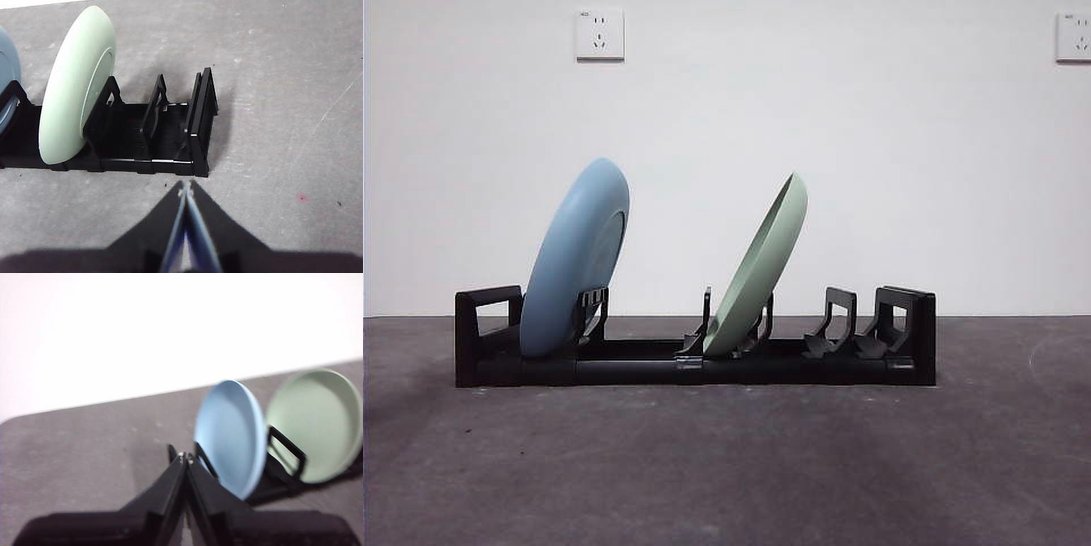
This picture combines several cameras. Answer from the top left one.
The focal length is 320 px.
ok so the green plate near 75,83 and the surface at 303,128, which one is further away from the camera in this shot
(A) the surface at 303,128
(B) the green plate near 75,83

A

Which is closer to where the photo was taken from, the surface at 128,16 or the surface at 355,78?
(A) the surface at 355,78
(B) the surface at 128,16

A

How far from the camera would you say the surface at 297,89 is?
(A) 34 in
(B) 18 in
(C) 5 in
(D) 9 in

B

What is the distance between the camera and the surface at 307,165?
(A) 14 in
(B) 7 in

A

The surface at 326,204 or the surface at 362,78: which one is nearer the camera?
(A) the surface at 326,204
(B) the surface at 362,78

A

